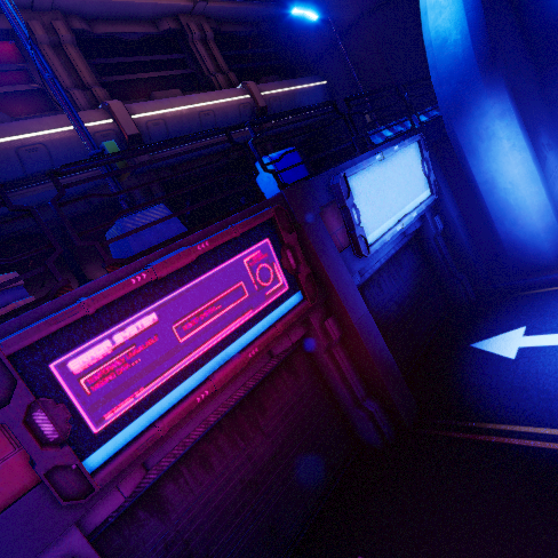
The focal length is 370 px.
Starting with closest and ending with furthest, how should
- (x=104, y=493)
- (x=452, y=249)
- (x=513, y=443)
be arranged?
(x=104, y=493) → (x=513, y=443) → (x=452, y=249)

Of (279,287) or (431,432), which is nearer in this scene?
(279,287)

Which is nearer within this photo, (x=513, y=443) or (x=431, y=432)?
(x=513, y=443)

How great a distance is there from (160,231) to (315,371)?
3518mm

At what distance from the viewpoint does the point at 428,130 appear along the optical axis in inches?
369

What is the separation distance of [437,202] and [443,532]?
7.46m

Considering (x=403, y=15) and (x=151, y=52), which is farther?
(x=403, y=15)

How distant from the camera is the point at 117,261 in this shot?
14.1ft

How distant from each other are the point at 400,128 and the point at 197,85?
7.49m

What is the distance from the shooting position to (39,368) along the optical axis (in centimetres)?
333

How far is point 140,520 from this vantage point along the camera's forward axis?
14.9 feet

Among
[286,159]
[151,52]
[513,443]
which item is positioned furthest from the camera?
[151,52]

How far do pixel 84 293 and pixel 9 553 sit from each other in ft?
7.43

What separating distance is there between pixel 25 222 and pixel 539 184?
40.5 ft

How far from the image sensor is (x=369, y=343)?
6.29 meters

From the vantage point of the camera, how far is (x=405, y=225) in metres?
7.50

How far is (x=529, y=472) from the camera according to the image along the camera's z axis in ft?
15.3

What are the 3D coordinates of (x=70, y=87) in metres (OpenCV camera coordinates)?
(-5.51, -5.13, 10.19)

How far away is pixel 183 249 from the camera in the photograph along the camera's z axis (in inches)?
163

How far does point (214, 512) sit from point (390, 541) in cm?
242

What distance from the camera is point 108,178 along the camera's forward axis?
5497 millimetres

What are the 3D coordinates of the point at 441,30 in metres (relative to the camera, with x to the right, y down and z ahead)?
(4.11, -6.26, 8.74)

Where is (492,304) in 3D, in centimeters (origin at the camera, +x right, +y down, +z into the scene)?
(553, 66, 902)
